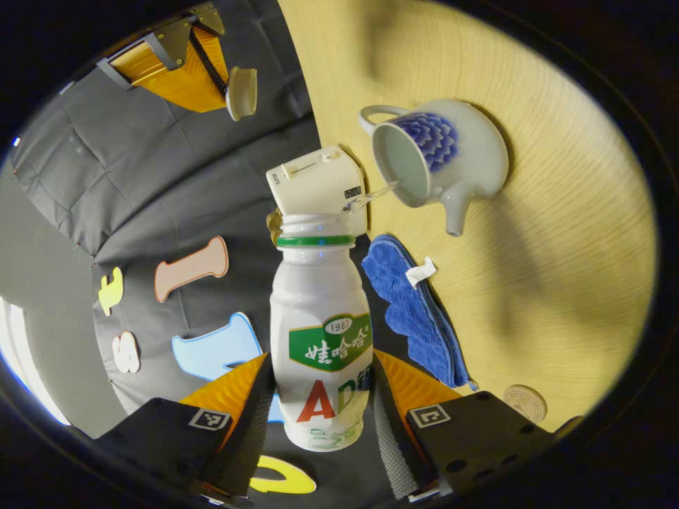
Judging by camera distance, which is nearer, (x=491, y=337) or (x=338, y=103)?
(x=491, y=337)

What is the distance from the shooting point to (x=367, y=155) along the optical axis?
1.068 ft

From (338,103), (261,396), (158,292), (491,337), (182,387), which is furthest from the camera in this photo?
(158,292)

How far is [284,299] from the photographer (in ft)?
0.320

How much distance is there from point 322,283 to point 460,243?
7.52 inches

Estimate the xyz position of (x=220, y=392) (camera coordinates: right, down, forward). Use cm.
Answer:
(-5.5, 7.6, 7.8)

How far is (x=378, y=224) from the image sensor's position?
0.458 metres

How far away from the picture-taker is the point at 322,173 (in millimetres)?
364

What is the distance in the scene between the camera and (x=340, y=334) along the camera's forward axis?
0.094 meters

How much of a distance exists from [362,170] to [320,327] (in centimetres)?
35.9

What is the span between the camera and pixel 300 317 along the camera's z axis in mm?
93

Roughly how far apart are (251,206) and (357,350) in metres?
0.683

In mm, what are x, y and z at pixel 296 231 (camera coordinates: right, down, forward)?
(-19, -12, 101)

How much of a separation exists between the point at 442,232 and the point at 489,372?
0.236 metres

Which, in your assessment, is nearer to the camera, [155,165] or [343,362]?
[343,362]

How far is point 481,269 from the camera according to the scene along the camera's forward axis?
0.205m

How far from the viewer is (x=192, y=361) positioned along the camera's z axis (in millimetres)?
478

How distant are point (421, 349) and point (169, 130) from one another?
97.8 centimetres

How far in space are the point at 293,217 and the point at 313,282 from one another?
0.117ft

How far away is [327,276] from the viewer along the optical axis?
0.101 meters

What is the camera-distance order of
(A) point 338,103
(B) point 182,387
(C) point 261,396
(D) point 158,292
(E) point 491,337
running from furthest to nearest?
(D) point 158,292 > (B) point 182,387 > (A) point 338,103 > (E) point 491,337 > (C) point 261,396

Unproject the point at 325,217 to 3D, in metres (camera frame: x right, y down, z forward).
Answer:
(-0.006, -0.019, 0.102)

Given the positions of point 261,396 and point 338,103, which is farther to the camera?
point 338,103
